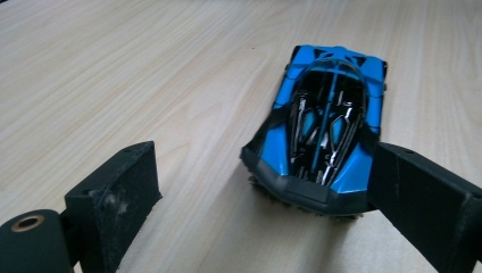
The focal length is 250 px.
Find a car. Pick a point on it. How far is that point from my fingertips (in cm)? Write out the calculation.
Where the fingertips would meet: pixel (262, 153), depth ≈ 11.4 cm
Car: pixel (307, 156), depth ≈ 11.8 cm
Ahead = object depth - fingertip depth = 11.8 - 11.4 = 0.4 cm
Right of the fingertips ≈ 2.2 cm
Down from the fingertips ≈ 0.2 cm
Distance = √(ahead² + right² + down²) = √(0.4² + 2.2² + 0.2²) = 2.2 cm
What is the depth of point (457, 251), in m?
0.061
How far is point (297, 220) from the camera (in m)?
0.131
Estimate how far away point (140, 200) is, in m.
0.081
